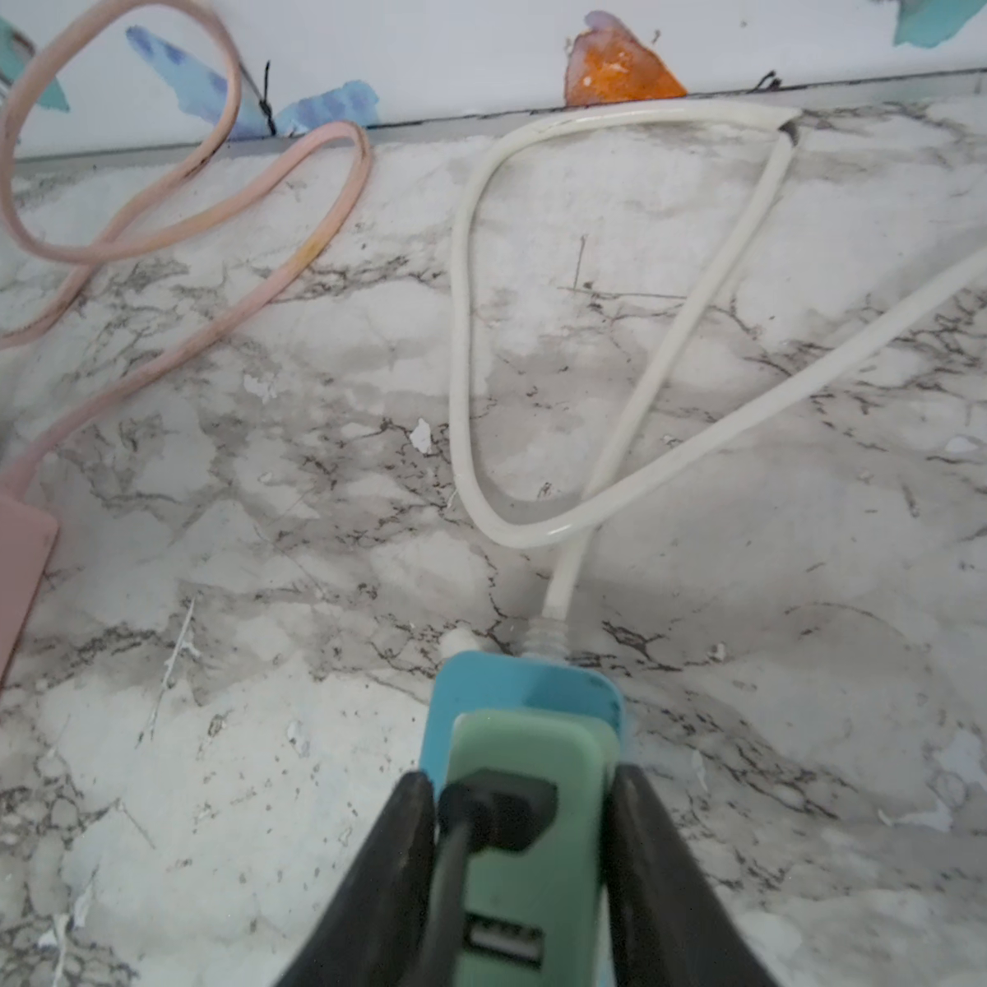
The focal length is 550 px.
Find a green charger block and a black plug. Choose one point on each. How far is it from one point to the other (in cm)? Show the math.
Green charger block: at (531, 896), depth ~ 7.6 cm
Black plug: at (504, 803), depth ~ 7.8 cm
Difference in the image plane ~ 1.1 cm
Depth difference = 7.8 - 7.6 = 0.2 cm
Straight-line distance = sqrt(difference in the image plane**2 + depth difference**2) = sqrt(1.1**2 + 0.2**2) = 1.1 cm
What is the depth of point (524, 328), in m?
0.21
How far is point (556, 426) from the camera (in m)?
0.19
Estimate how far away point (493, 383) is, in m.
0.21
